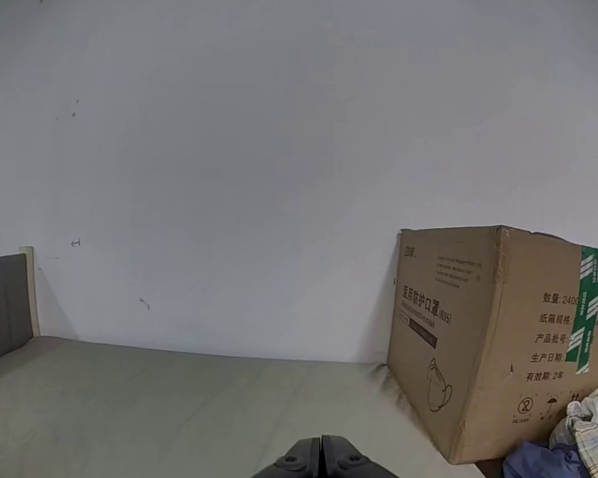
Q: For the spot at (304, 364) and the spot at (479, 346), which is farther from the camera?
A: The spot at (304, 364)
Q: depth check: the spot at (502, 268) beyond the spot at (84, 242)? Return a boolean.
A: False
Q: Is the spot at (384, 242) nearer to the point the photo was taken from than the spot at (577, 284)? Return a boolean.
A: False
